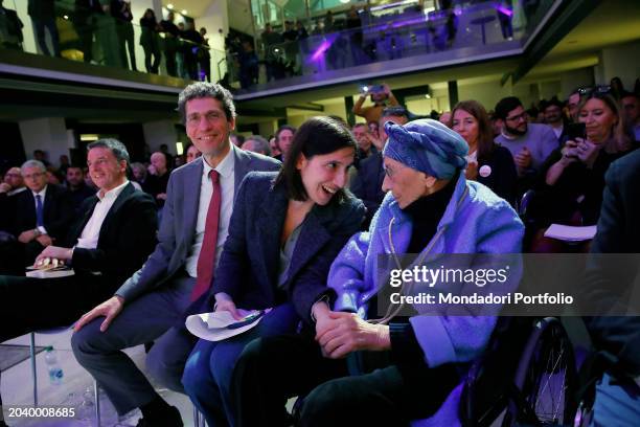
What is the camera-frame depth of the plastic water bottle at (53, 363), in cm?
303.5
